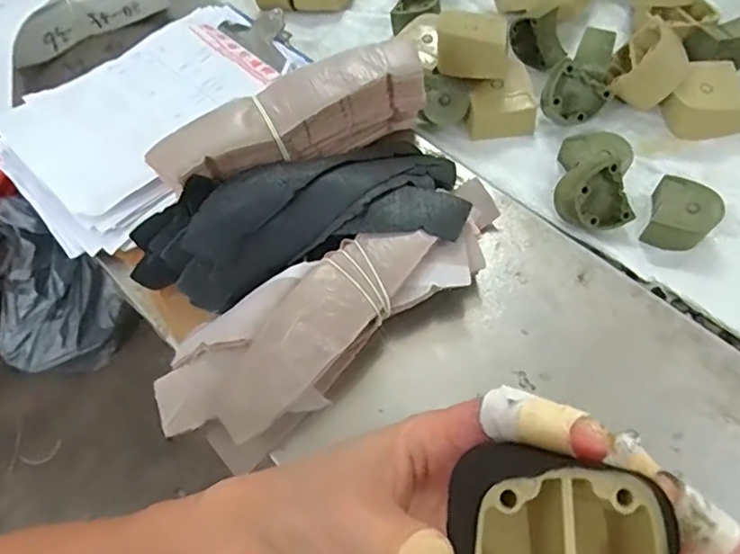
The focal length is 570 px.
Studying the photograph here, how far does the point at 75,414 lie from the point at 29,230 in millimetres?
371

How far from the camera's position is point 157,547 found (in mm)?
241

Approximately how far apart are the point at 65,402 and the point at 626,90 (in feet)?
3.682

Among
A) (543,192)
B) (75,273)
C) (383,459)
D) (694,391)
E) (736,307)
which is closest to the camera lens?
(383,459)

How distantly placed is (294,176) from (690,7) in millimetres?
377

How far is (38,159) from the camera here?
0.423 meters

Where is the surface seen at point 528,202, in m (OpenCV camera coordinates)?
(0.115, -0.054, 0.411)

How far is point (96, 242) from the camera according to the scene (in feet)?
1.272

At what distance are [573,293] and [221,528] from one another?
24.6cm

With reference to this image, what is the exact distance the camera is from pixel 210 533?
236 mm

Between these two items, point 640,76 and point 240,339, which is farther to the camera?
point 640,76

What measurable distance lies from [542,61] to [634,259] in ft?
0.657

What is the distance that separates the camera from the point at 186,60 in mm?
458

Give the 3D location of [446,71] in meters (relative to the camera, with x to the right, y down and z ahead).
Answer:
(0.057, -0.155, 0.429)

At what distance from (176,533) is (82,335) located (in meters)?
0.977

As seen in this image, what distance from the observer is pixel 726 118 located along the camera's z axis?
426 millimetres

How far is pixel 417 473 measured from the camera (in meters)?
0.211

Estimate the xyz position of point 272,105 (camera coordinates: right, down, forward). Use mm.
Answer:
(-62, -109, 361)

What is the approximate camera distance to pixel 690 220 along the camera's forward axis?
38.0 cm

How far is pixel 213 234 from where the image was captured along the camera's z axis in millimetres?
342

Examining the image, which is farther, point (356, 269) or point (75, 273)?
point (75, 273)

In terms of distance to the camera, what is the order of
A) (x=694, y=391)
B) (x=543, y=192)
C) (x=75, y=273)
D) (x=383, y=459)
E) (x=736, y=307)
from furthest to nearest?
(x=75, y=273)
(x=543, y=192)
(x=736, y=307)
(x=694, y=391)
(x=383, y=459)

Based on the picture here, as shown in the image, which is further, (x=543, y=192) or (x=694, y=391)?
(x=543, y=192)
